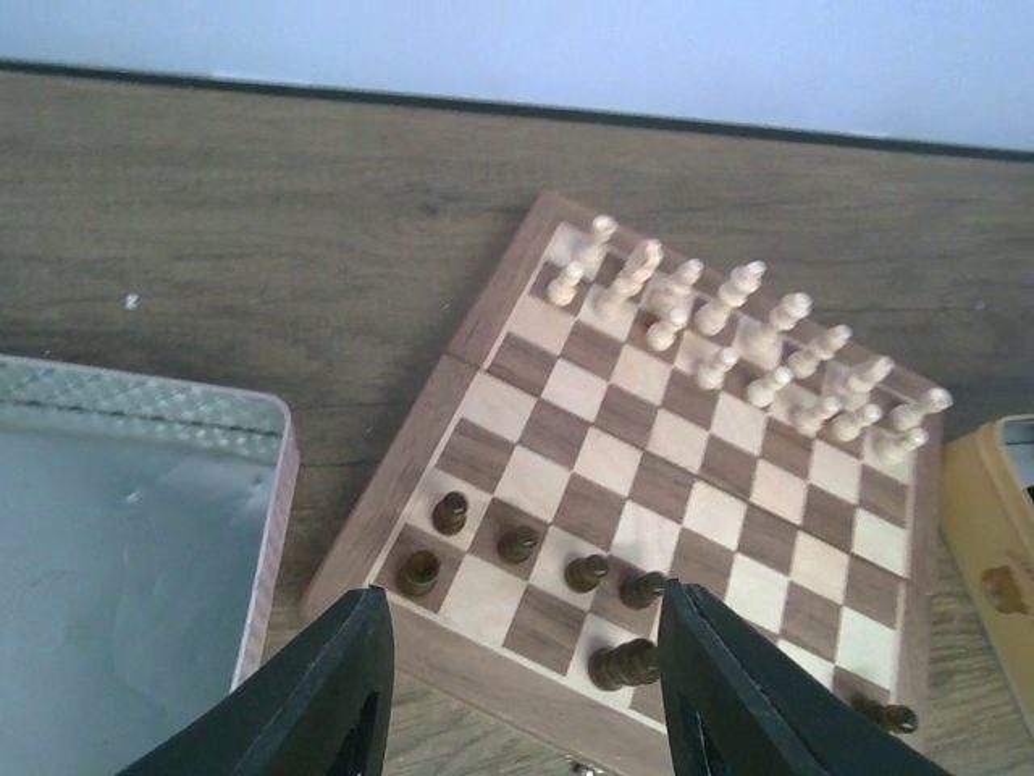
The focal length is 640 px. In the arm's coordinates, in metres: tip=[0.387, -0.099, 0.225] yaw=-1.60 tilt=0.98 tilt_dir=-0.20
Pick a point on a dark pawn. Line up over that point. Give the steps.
Dark pawn: at (449, 510)
Where the gripper would land: (409, 709)
Error right in the image ≈ 0.007 m
Error up in the image ≈ 0.073 m
Image right, in the arm's axes = (cos(yaw), sin(yaw)) = (cos(-1.60), sin(-1.60)) = (-0.029, -1.000)
Image up, in the arm's axes = (-sin(yaw), cos(yaw)) = (1.000, -0.029)
Move = error right × image right + error up × image up = 0.007 × (-0.029, -1.000) + 0.073 × (1.000, -0.029) = (0.073, -0.009) m
Target = tip + move = (0.387, -0.099) + (0.073, -0.009) = (0.460, -0.108) m
Length of the move = √(0.073² + (-0.009)²) = 0.074 m
Lined up before the move (within 0.02 m)? 0.074 ≥ 0.02, so no
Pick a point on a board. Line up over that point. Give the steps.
Board: at (579, 435)
Where the gripper would land: (409, 709)
Error right in the image ≈ 0.073 m
Error up in the image ≈ 0.126 m
Image right, in the arm's axes = (cos(yaw), sin(yaw)) = (cos(-1.60), sin(-1.60)) = (-0.029, -1.000)
Image up, in the arm's axes = (-sin(yaw), cos(yaw)) = (1.000, -0.029)
Move = error right × image right + error up × image up = 0.073 × (-0.029, -1.000) + 0.126 × (1.000, -0.029) = (0.124, -0.077) m
Target = tip + move = (0.387, -0.099) + (0.124, -0.077) = (0.511, -0.176) m
Length of the move = √(0.124² + (-0.077)²) = 0.146 m
Lined up before the move (within 0.02 m)? 0.146 ≥ 0.02, so no
